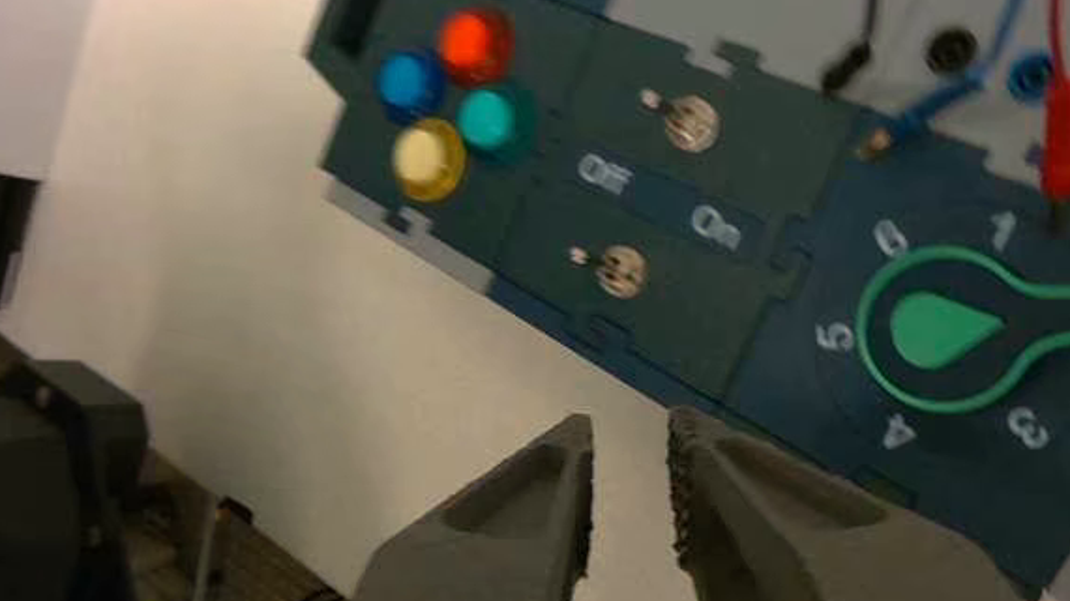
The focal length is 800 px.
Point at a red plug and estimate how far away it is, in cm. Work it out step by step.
Position in the image: (1061, 122)
Opposite edges: (1060, 205), (1064, 77)
Size in the image = sqrt((1064 - 1060)**2 + (205 - 77)**2) = 128 px
True size ~ 3.1 cm
Depth = focal length * true size / size in the image = 800 * 3.1 / 128 = 19.4 cm
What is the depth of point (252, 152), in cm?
50.8
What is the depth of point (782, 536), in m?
0.09
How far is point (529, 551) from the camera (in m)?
0.08
